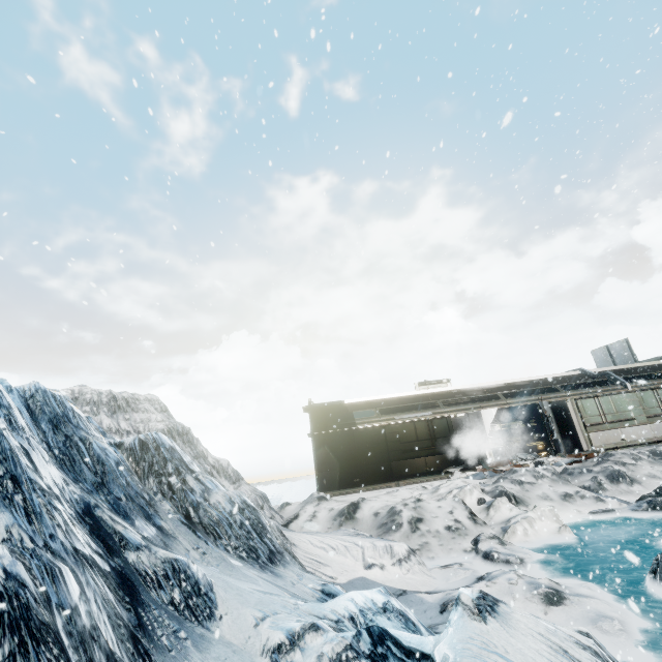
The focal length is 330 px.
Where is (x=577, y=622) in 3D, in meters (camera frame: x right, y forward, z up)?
(3.90, 5.24, -4.61)

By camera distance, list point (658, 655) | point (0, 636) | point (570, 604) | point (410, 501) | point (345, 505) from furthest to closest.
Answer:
point (345, 505) > point (410, 501) > point (570, 604) > point (658, 655) > point (0, 636)

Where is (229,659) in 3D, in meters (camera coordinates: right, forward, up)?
(-1.05, 3.40, -3.37)

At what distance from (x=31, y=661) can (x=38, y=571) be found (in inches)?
30.3

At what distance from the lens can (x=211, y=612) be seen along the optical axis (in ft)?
12.8

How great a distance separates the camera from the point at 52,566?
312 centimetres

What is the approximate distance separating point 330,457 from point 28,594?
14352mm

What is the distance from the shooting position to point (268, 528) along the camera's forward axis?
633 centimetres

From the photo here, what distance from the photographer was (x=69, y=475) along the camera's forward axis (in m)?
5.03

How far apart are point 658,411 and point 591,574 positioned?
53.8 ft

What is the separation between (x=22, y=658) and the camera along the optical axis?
2410mm

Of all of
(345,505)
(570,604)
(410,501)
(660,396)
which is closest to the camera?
(570,604)

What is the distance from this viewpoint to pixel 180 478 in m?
6.46

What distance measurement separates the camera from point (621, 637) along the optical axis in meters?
4.82

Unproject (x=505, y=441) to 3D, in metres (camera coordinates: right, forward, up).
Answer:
(13.35, 25.36, -8.44)

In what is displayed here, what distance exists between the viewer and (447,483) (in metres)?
13.2

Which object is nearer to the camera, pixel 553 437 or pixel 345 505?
pixel 345 505

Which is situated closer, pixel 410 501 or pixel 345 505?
pixel 410 501

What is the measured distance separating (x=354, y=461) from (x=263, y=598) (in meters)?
12.6

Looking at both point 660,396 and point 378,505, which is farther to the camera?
point 660,396

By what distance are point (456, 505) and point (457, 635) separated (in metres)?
8.80

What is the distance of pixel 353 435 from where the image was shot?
1673 cm

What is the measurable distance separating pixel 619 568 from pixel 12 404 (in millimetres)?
12386
